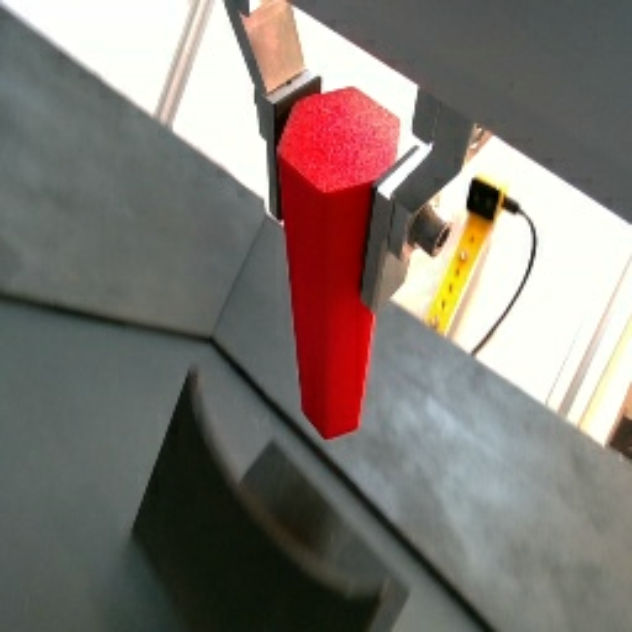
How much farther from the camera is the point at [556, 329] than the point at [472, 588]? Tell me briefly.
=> Roughly 7.5 inches farther from the camera.
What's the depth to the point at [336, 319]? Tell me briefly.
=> 5.8 inches.
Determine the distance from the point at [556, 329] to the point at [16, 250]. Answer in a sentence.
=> I'd say 24.1 inches.
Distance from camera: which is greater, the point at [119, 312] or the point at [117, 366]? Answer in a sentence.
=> The point at [119, 312] is farther.
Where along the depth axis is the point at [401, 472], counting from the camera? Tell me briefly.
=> Somewhere near 15.1 inches.
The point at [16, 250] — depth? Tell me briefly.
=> 12.6 inches or so.
